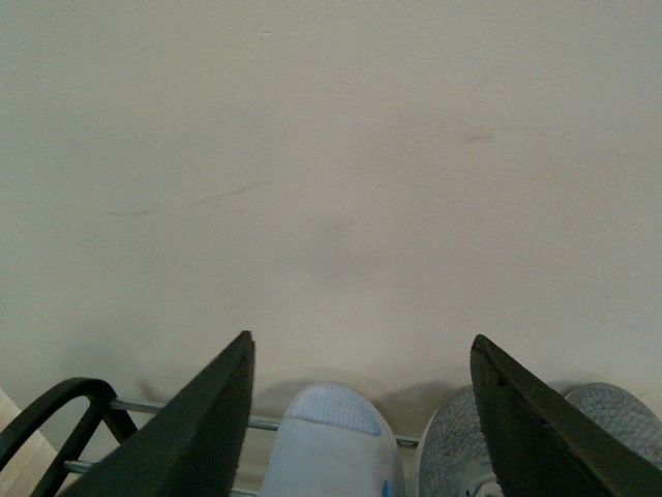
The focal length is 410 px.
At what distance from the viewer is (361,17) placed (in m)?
0.216

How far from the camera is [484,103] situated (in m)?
0.235

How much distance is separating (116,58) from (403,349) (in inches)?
11.84

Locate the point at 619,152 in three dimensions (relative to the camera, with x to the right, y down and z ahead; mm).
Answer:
(172, -60, 243)

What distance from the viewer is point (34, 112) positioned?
0.279 m

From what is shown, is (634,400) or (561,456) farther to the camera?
(634,400)

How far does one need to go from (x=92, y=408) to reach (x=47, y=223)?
17.0 centimetres

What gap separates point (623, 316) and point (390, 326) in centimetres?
17.8

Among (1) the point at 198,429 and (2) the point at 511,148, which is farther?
(2) the point at 511,148

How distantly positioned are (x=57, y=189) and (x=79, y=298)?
117 millimetres

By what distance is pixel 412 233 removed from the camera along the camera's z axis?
0.949ft

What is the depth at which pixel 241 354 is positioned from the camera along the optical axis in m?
0.092

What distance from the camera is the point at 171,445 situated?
63 millimetres

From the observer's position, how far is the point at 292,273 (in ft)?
1.072

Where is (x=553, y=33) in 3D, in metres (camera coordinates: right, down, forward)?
(0.116, -0.114, 0.212)

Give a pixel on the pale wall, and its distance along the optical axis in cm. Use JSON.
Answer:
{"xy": [331, 154], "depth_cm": 26.5}

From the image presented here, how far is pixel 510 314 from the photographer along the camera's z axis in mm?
322

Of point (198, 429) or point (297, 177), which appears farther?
point (297, 177)
